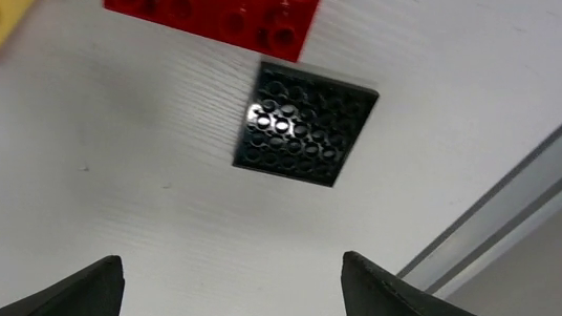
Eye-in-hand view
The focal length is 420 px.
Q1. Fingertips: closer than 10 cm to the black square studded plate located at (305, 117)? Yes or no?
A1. Yes

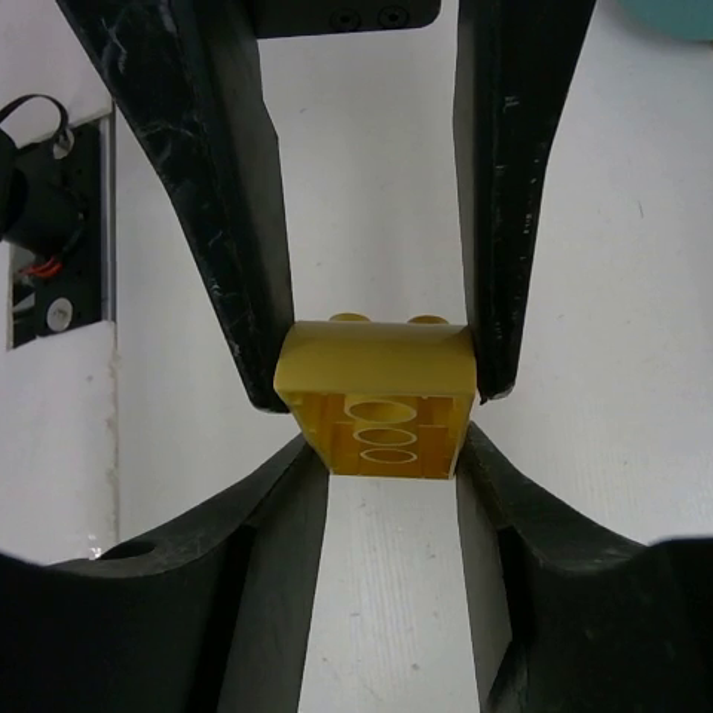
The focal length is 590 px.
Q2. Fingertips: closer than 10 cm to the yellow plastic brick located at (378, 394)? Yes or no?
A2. Yes

